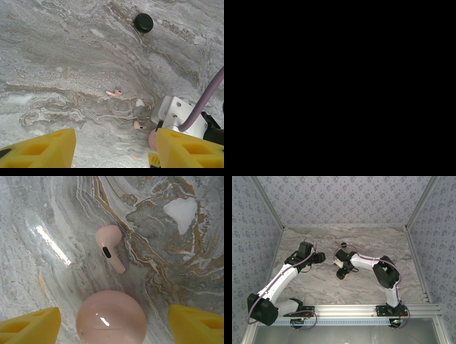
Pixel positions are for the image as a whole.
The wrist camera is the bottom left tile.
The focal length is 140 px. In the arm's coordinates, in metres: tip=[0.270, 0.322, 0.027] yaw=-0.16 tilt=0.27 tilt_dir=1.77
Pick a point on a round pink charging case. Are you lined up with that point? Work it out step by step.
Round pink charging case: at (111, 317)
Going straight down, the gripper lands at: (114, 311)
Error right in the image ≈ 0.000 m
Error up in the image ≈ 0.002 m
Image right, in the arm's axes = (cos(yaw), sin(yaw)) = (cos(-0.16), sin(-0.16)) = (0.987, -0.159)
Image up, in the arm's axes = (-sin(yaw), cos(yaw)) = (0.159, 0.987)
Move = error right * image right + error up * image up = 0.000 * (0.987, -0.159) + 0.002 * (0.159, 0.987) = (0.000, 0.002) m
Target = tip + move = (0.270, 0.322) + (0.000, 0.002) = (0.270, 0.324) m
Distance to move = sqrt(0.000^2 + 0.002^2) = 0.002 m
Lined up (within 0.02 m)? 0.002 < 0.02, so yes
